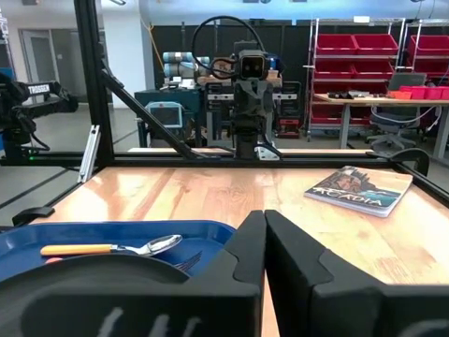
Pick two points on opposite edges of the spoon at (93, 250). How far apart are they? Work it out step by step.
True span ≈ 17.4 cm
Edges: (43, 255), (176, 244)
Span in the image = sqrt((176 - 43)^2 + (255 - 244)^2) = 133 px
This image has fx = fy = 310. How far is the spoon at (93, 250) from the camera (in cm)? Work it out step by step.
Depth = focal length * true span / span in the image = 310 * 17.4 / 133 = 40.6 cm
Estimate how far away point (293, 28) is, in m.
4.324
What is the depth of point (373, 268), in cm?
37.4
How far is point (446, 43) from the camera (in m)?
3.819
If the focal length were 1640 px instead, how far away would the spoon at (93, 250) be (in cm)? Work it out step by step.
Depth = focal length * true span / span in the image = 1640 * 17.4 / 133 = 214.6 cm
